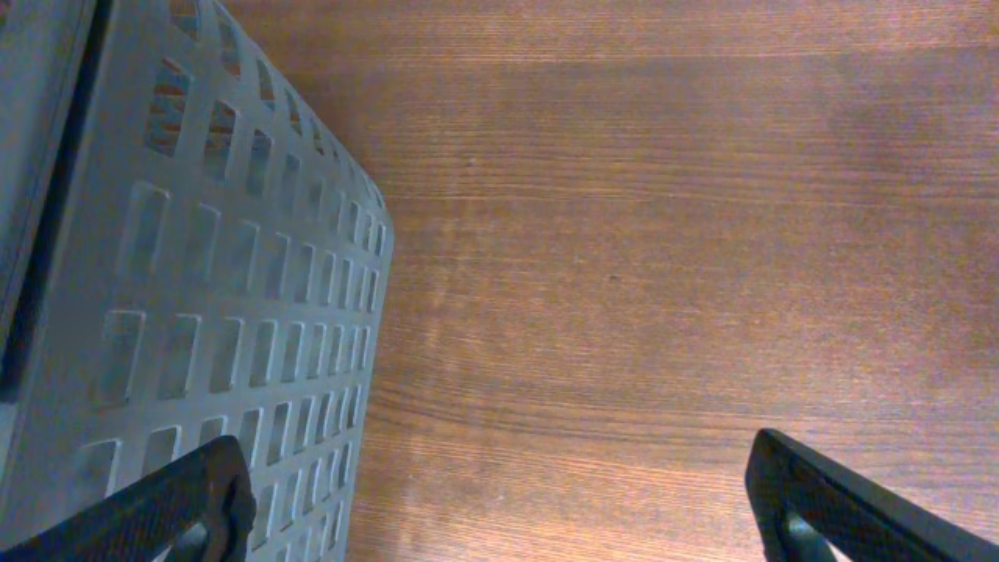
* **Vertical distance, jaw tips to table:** 25.7cm
